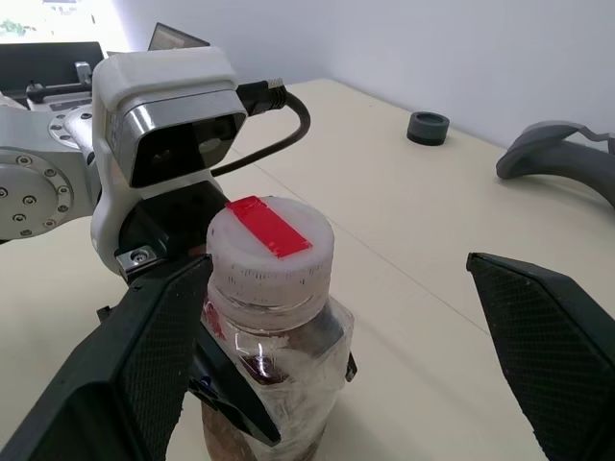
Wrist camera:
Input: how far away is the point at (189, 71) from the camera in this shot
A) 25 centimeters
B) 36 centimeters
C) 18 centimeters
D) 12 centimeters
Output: D
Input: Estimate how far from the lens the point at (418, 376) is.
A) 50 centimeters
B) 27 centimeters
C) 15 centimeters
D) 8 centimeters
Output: B
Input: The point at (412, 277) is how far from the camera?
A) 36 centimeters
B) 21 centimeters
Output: A
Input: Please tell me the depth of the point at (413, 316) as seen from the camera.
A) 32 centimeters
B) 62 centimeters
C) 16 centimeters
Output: A
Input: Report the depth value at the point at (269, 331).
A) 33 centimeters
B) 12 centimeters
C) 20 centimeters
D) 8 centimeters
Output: B
